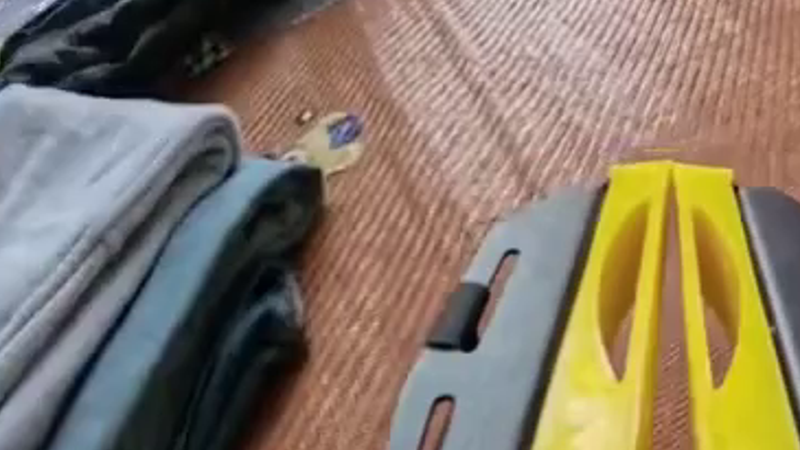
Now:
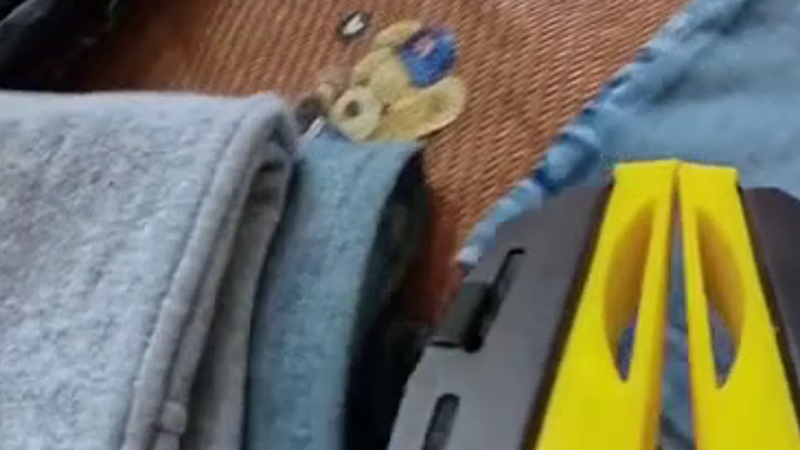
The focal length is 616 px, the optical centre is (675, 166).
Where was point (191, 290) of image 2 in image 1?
[149, 181]
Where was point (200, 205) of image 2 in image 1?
[171, 145]
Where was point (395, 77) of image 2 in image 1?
[323, 144]
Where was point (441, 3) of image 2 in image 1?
[364, 103]
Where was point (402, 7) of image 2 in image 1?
[339, 106]
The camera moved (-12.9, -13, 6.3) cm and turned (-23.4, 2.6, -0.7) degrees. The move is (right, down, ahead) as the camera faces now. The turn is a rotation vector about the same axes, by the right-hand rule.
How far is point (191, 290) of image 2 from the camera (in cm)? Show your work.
Same point in image 1: (149, 181)
Lens distortion: too large to triangulate
Depth ≈ 15.2 cm
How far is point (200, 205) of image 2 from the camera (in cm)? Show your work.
Same point in image 1: (171, 145)
Lens distortion: too large to triangulate
Depth ≈ 16.4 cm
